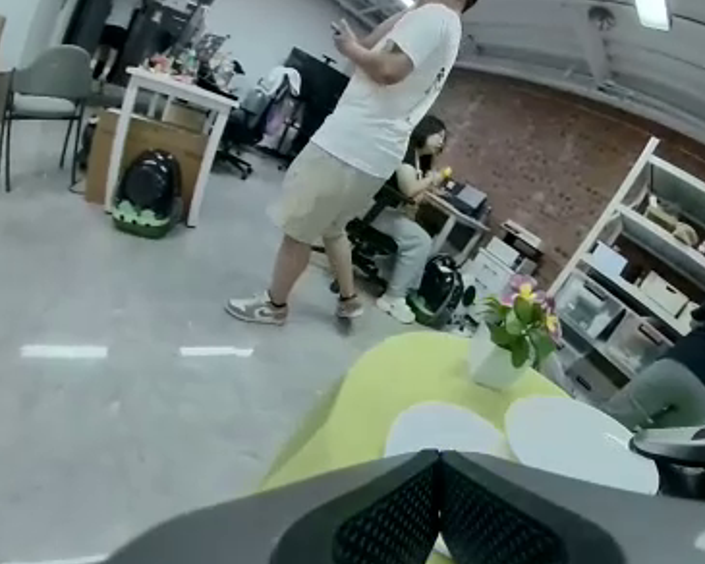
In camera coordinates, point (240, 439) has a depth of 0.8 m.
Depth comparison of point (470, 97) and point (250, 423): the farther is point (470, 97).
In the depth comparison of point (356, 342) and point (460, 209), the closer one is point (356, 342).
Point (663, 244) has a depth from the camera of 1.2 m.
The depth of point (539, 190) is 2.4 m.
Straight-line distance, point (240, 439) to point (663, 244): 2.4 m.
